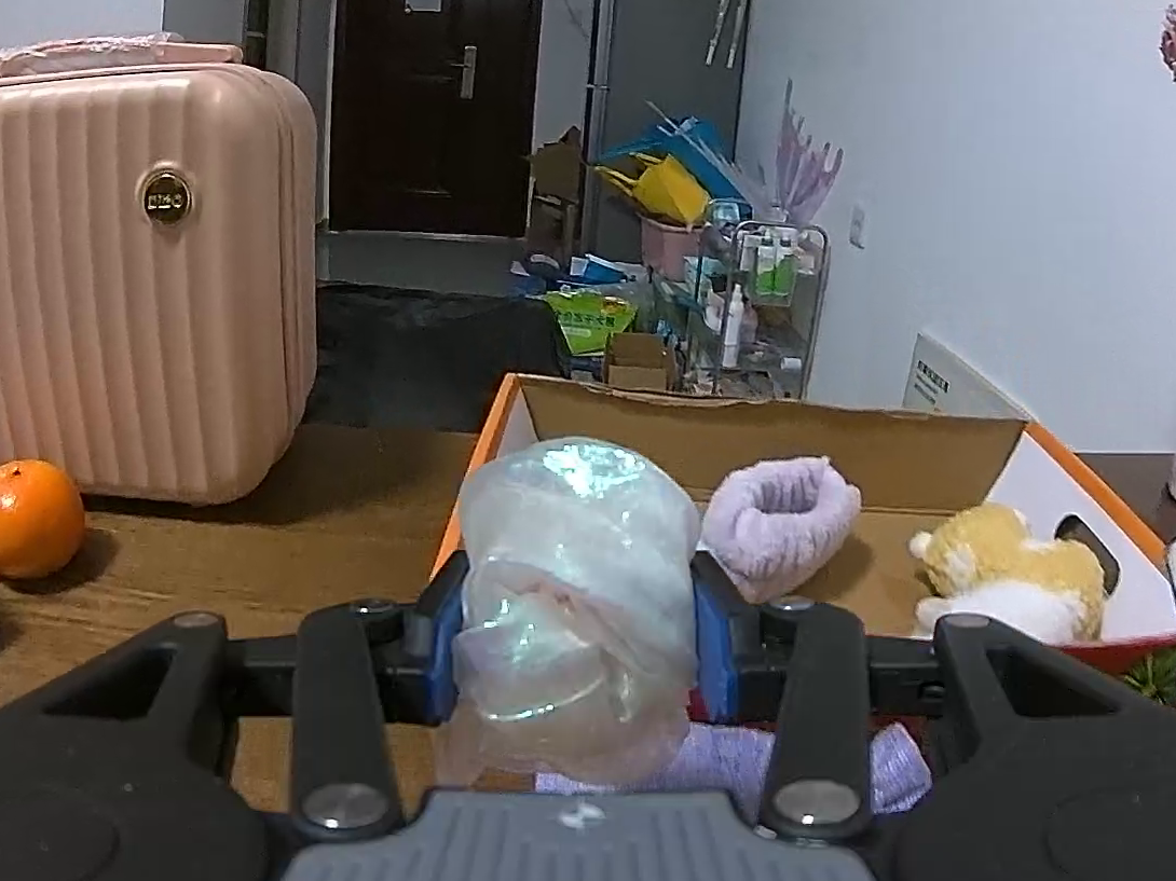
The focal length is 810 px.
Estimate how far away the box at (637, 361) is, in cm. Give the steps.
Real span ≈ 18.7 cm
Edges: (604, 359), (672, 364)
Span in the image = √((672 - 604)² + (364 - 359)²) = 68 px
Depth = focal length · real span / span in the image = 810 · 18.7 / 68 = 222.8 cm
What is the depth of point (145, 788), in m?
0.056
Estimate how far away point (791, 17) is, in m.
2.274
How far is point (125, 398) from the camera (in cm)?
37.1
